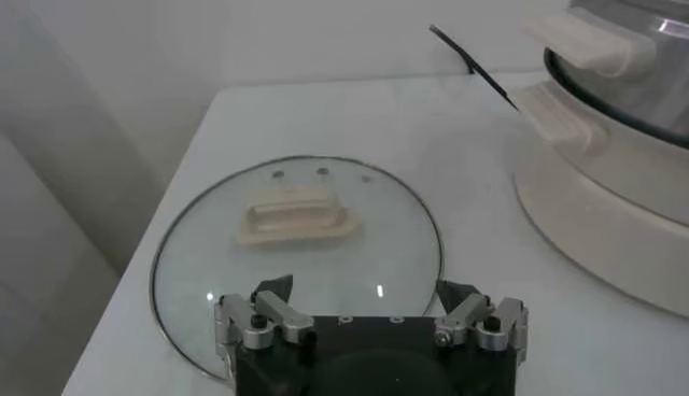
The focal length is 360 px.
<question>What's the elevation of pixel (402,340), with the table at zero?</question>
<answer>about 16.2 centimeters</answer>
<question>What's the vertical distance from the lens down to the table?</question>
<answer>about 28.4 centimeters</answer>
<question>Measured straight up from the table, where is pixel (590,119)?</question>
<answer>about 13.9 centimeters</answer>
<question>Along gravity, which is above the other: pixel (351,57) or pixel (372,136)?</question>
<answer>pixel (351,57)</answer>
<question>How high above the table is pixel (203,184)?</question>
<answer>about 0.0 centimeters</answer>
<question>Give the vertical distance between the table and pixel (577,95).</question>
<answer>about 14.7 centimeters</answer>
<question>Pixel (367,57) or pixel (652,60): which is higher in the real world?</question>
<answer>pixel (652,60)</answer>
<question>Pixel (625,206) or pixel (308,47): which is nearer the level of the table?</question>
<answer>pixel (308,47)</answer>
